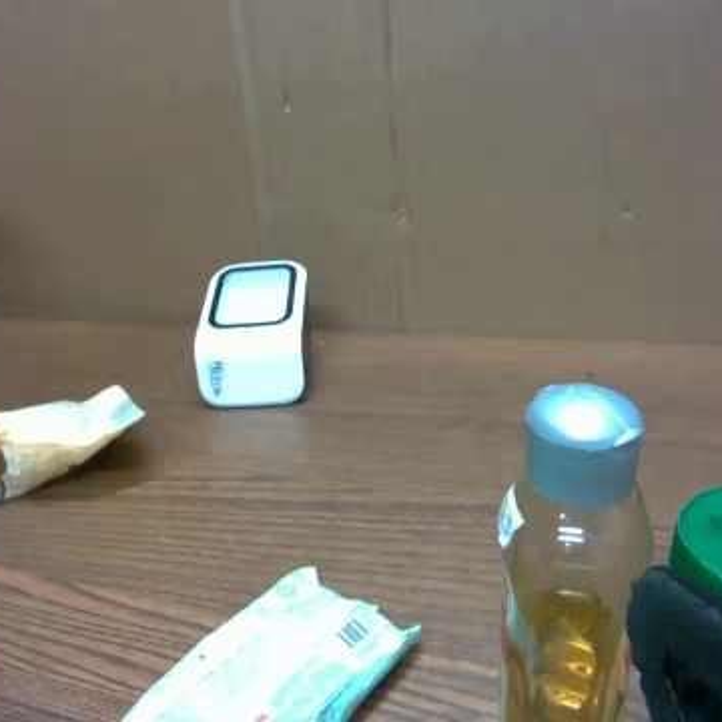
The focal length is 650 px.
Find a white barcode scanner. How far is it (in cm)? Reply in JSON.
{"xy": [251, 333], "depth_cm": 52.7}
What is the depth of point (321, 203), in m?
0.626
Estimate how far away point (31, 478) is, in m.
0.451
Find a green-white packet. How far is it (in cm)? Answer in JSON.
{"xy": [291, 662], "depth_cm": 28.0}
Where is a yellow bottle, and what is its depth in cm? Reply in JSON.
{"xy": [576, 538], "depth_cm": 17.9}
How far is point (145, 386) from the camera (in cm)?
60.0
